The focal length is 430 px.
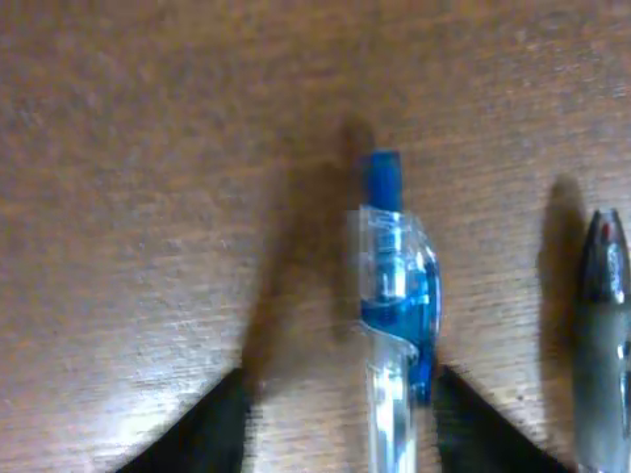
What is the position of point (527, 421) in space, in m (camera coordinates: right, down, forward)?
(0.050, 0.044, 0.097)

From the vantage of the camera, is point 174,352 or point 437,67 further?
point 174,352

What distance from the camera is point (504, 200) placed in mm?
83

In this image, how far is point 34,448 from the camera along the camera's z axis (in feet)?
0.36

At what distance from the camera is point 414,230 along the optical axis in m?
0.08

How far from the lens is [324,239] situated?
89 mm

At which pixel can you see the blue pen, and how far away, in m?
(389, 302), 0.082 m

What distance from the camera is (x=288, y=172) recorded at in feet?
0.28

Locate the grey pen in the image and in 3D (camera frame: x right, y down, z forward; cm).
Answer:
[604, 327], at (5.6, 1.8, 7.8)

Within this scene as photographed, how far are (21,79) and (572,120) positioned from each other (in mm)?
106

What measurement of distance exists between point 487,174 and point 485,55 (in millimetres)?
22

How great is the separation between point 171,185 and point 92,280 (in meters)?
0.03

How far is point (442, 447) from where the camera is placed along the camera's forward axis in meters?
0.09

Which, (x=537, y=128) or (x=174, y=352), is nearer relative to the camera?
(x=537, y=128)

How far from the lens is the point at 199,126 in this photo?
85mm

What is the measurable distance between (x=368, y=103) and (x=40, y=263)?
7.8 centimetres

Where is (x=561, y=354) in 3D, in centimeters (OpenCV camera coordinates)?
(5.5, 2.6, 9.1)

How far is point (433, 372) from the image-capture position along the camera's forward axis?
3.64 inches
